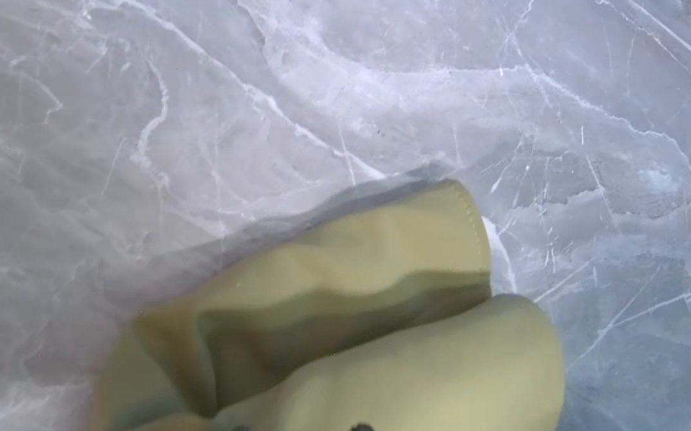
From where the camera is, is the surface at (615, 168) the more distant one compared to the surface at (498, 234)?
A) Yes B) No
A) Yes
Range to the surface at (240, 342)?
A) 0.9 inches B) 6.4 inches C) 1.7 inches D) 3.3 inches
B) 6.4 inches
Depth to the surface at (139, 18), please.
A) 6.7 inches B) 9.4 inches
A) 6.7 inches
